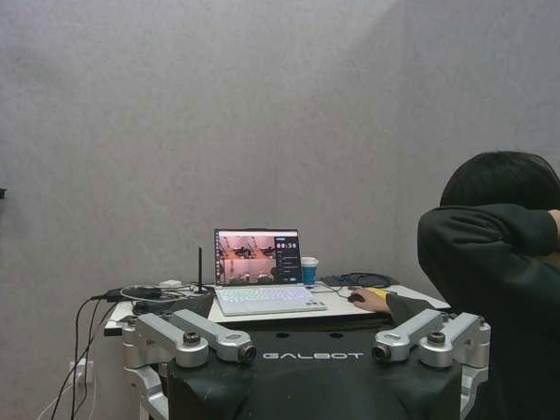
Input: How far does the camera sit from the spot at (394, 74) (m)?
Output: 1.81 m
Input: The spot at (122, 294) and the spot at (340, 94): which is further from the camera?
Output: The spot at (340, 94)
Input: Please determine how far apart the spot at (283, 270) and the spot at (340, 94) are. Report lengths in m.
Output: 0.88 m
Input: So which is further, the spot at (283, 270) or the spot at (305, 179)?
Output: The spot at (305, 179)
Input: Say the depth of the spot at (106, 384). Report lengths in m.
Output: 1.46 m
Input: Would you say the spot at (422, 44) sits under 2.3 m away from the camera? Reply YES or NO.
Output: YES
